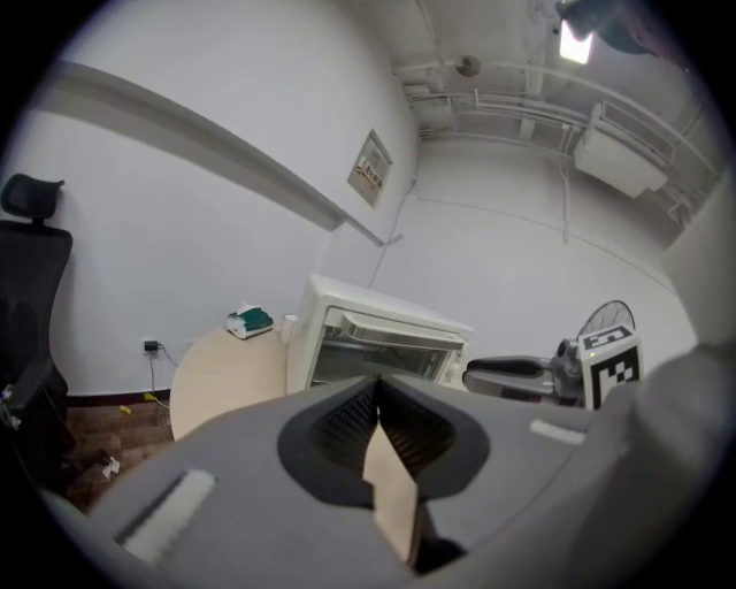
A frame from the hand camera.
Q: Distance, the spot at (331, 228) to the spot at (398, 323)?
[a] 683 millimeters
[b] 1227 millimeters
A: [b] 1227 millimeters
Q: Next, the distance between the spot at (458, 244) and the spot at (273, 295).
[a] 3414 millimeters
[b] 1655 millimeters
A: [b] 1655 millimeters
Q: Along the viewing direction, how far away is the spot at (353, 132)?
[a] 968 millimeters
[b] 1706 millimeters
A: [a] 968 millimeters
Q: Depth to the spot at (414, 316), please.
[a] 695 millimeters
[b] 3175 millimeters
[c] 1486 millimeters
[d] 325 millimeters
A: [d] 325 millimeters
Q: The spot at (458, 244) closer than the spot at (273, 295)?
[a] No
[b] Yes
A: [a] No
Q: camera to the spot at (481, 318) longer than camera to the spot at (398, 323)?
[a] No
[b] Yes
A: [b] Yes
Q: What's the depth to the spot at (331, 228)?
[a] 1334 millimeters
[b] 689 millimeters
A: [a] 1334 millimeters
